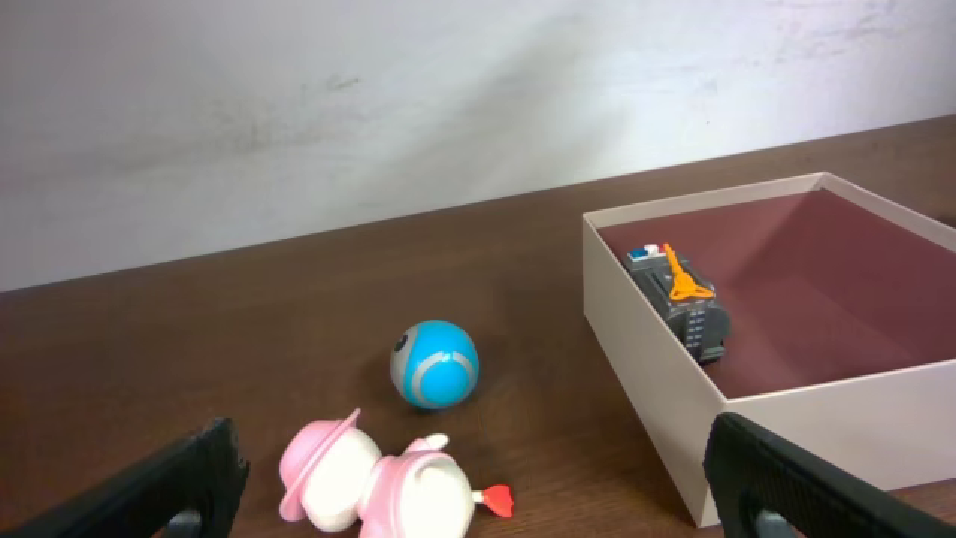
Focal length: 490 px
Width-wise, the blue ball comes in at six centimetres.
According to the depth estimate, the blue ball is thirty centimetres from the camera.
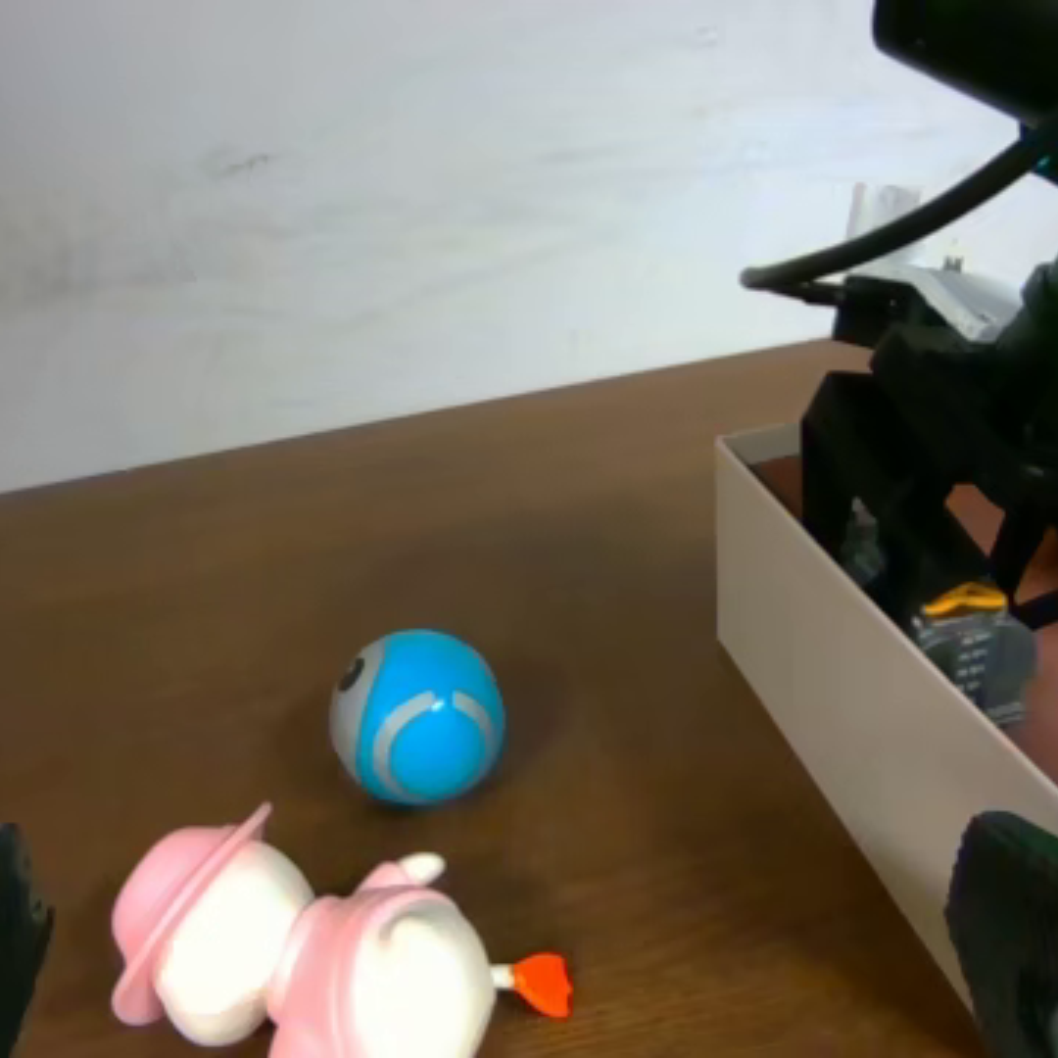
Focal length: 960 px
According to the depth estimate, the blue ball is thirty centimetres from the camera.
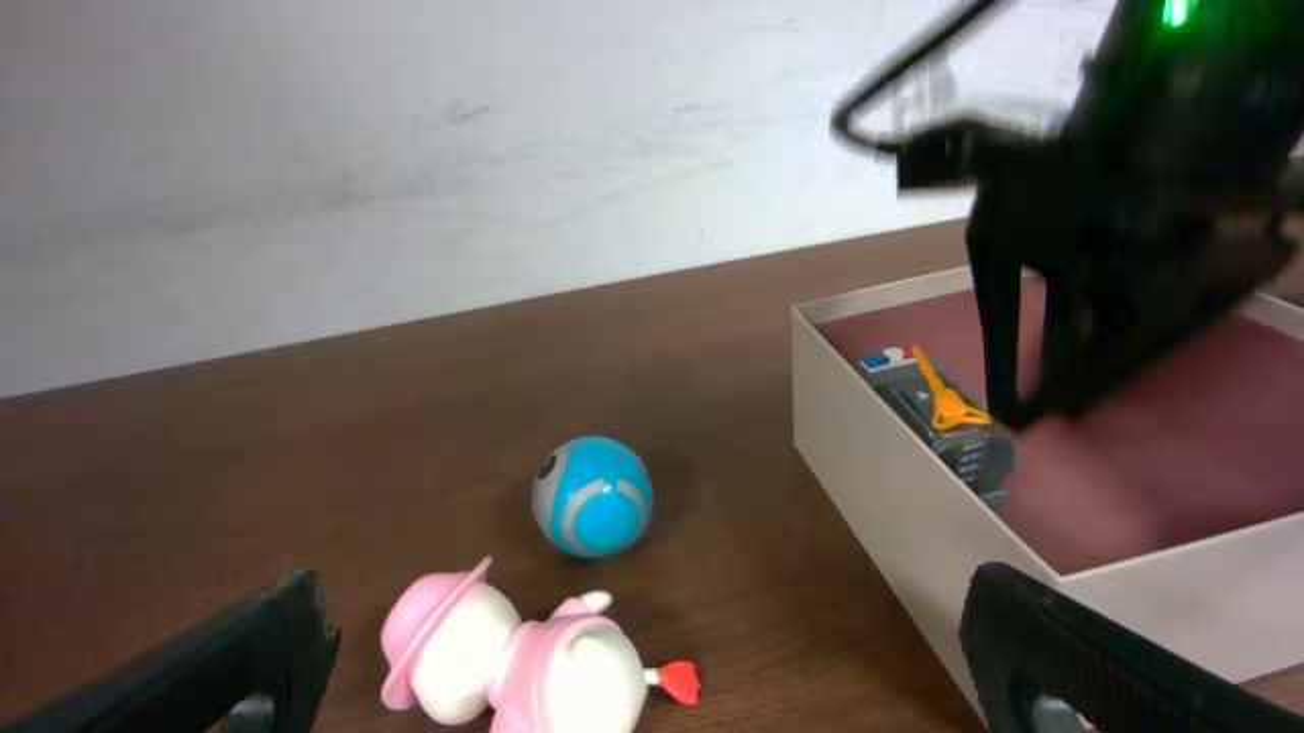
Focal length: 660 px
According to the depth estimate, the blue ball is thirty centimetres from the camera.
